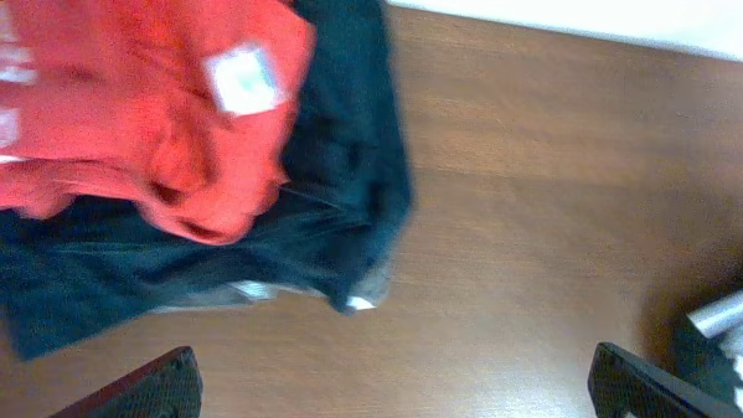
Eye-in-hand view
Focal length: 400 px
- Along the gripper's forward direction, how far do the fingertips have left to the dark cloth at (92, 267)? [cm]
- roughly 14.5 centimeters
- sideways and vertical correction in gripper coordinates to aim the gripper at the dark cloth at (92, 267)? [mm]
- 195 millimeters to the left, 65 millimeters down
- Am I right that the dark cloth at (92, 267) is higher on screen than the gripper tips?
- yes
